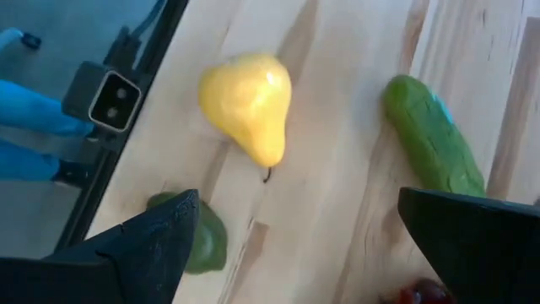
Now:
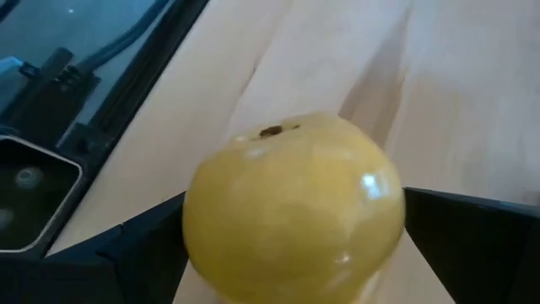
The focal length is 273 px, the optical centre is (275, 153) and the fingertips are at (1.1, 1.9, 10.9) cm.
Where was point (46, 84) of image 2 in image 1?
[120, 47]
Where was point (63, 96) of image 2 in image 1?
[128, 53]
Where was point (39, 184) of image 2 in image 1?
[124, 97]
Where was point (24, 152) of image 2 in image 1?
[119, 80]
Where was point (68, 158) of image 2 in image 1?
[135, 84]
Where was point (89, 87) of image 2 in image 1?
[137, 47]
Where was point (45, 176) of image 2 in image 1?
[126, 93]
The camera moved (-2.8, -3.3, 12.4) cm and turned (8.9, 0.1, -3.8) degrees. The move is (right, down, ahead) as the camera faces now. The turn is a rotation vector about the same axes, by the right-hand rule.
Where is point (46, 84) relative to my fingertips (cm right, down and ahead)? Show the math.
Same point in image 1: (120, 47)
Lens distortion: small
Without the rotation = (120, 47) rotated by (-8.9, -0.1, 3.8) degrees = (133, 84)
Shift in x = 133 − 46 = 87 px
Pixels from centre = 133 − 275 = -142 px
Depth = (focal length × move right − pixels from centre × move ahead) ÷ shift = (273 × (-2.8) − (-142) × 12.4) ÷ 87 = (-764.4 − (-1760.8)) ÷ 87 = 996.4 ÷ 87 = 11.5 cm
Right of the camera = (x − centre x) × depth ÷ focal length = (46 − 275) × 11.5 ÷ 273 = -9.6 cm
Down from the camera = (y − centre y) × depth ÷ focal length = (84 − 153) × 11.5 ÷ 273 = -2.9 cm
From the fingertips = (right, down, depth) − fingertips = (-9.6, -2.9, 11.5) − (1.1, 1.9, 10.9) = (-10.7, -4.8, 0.6) cm
If I closed now, would that point be between the fingertips? no
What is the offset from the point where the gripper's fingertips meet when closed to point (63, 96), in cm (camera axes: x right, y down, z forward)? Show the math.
Same point in image 1: (128, 53)
Lens distortion: small
Without the rotation = (128, 53) rotated by (-8.9, -0.1, 3.8) degrees = (139, 90)
Shift in x = 139 − 63 = 76 px
Pixels from centre = 139 − 275 = -136 px
Depth = (focal length × move right − pixels from centre × move ahead) ÷ shift = (273 × (-2.8) − (-136) × 12.4) ÷ 76 = (-764.4 − (-1686.4)) ÷ 76 = 922 ÷ 76 = 12.1 cm
Right of the camera = (x − centre x) × depth ÷ focal length = (63 − 275) × 12.1 ÷ 273 = -9.4 cm
Down from the camera = (y − centre y) × depth ÷ focal length = (96 − 153) × 12.1 ÷ 273 = -2.5 cm
From the fingertips = (right, down, depth) − fingertips = (-9.4, -2.5, 12.1) − (1.1, 1.9, 10.9) = (-10.5, -4.4, 1.2) cm
If I closed now, would that point be between the fingertips? no
